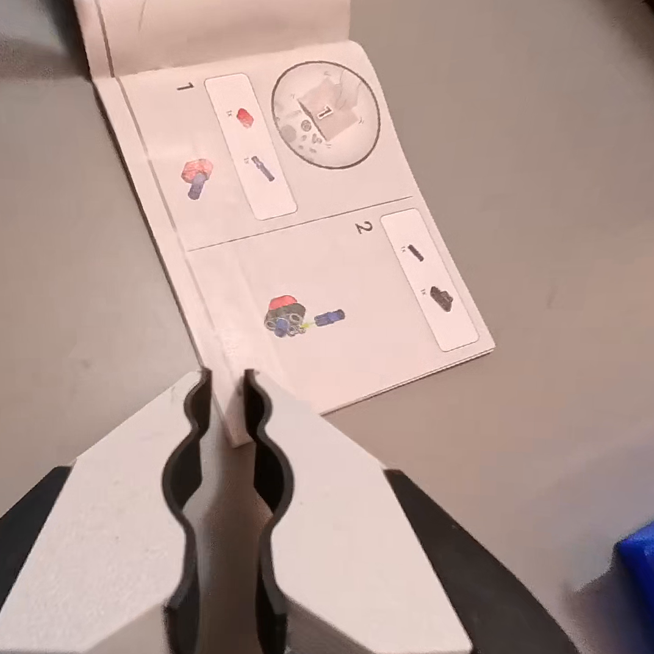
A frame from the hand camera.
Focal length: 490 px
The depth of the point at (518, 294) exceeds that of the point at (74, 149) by 4.5 centimetres.
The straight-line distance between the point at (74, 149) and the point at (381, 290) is 11.5 centimetres.
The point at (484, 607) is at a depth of 6.9 centimetres.
